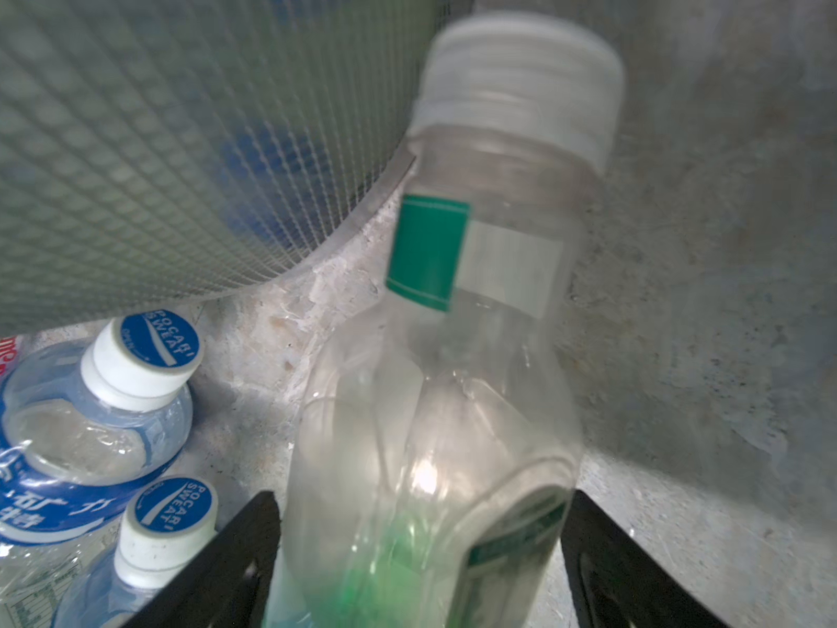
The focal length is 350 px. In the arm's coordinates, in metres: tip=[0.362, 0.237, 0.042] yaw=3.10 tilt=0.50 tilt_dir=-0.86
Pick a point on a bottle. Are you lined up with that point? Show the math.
Bottle: at (80, 430)
Spot straight below the gripper: (447, 446)
Offset right in the picture ≈ -0.114 m
Offset up in the picture ≈ 0.009 m
Picture right, in the arm's axes = (cos(yaw), sin(yaw)) = (cos(3.10), sin(3.10)) = (-0.999, 0.042)
Picture up, in the arm's axes = (-sin(yaw), cos(yaw)) = (-0.042, -0.999)
Move = offset right · picture right + offset up · picture up = -0.114 · (-0.999, 0.042) + 0.009 · (-0.042, -0.999) = (0.114, -0.014) m
Target = tip + move = (0.362, 0.237) + (0.114, -0.014) = (0.476, 0.223) m
Distance to move = √(0.114² + (-0.014)²) = 0.115 m
Lined up (within 0.02 m)? 0.115 ≥ 0.02, so no
